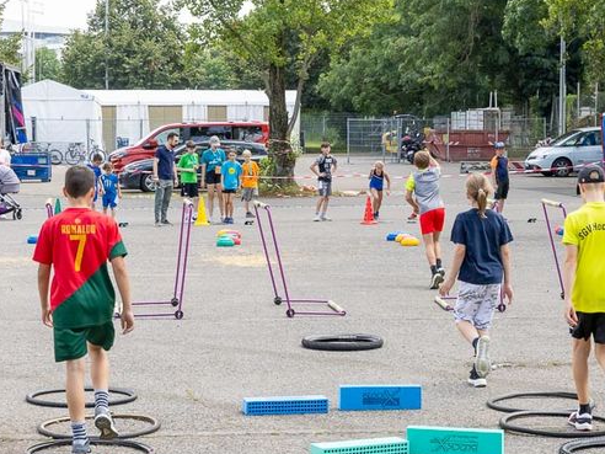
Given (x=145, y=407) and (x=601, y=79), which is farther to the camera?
(x=601, y=79)

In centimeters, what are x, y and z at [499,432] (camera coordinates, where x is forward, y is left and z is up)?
(755, -115, -119)

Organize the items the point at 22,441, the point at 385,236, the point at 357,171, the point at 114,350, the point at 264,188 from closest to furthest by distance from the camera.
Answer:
the point at 22,441
the point at 114,350
the point at 385,236
the point at 264,188
the point at 357,171

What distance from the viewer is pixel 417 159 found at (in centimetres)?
1611

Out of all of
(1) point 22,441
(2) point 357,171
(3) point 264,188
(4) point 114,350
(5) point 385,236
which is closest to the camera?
(1) point 22,441

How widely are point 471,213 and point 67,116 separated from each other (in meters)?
51.5

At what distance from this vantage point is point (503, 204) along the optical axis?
28079 millimetres

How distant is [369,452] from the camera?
24.6 ft

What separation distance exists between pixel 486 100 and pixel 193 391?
56.4 meters

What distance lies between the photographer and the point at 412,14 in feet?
205

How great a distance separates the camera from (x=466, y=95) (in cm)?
6283

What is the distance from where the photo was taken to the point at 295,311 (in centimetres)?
1373

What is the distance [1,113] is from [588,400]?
35454mm

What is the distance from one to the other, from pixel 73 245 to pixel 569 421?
337cm

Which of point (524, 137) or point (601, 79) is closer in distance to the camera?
point (601, 79)

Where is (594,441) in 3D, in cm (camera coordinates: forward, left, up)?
(778, -175, -128)

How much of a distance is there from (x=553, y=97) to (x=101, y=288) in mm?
54267

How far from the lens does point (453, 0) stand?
188 ft

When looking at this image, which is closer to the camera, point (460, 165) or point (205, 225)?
point (205, 225)

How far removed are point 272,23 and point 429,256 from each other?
20.4 metres

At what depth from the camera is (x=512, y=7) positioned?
52356mm

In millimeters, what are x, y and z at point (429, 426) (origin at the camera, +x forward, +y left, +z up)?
(8353, -818, -1281)

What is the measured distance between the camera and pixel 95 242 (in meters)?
7.62
